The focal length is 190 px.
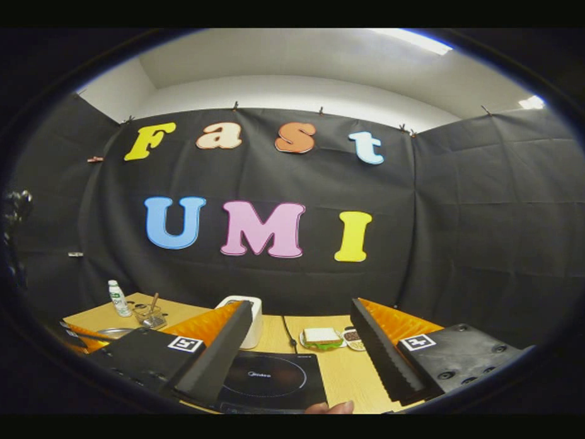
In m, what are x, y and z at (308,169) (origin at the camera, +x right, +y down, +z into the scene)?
(0.070, -0.258, 0.834)

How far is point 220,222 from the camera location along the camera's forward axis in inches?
31.46

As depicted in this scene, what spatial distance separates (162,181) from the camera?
75.4 centimetres

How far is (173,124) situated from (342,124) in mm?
917

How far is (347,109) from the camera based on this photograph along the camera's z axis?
0.901 m

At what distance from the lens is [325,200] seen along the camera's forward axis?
0.826m

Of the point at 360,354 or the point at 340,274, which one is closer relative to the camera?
the point at 360,354

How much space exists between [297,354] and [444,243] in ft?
2.656

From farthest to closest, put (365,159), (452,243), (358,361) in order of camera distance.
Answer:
(365,159), (452,243), (358,361)

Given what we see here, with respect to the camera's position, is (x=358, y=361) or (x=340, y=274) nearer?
(x=358, y=361)

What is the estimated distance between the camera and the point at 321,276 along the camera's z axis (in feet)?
2.628

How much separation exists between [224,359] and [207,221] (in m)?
0.812

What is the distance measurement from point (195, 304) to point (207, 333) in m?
0.903

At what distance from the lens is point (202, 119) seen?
801 mm

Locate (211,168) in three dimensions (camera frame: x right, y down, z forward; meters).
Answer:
(-0.384, -0.284, 0.814)

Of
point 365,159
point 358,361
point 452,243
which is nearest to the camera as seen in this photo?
point 358,361

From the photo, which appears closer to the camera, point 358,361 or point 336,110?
point 358,361

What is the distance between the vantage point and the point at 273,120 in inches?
33.37

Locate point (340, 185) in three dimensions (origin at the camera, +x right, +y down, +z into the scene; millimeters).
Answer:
(216, -180, 836)

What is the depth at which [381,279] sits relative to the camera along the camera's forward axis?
2.695 ft

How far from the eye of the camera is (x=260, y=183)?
2.675 feet

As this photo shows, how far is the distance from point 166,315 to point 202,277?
0.287 m

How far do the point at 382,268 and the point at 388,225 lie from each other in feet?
0.784
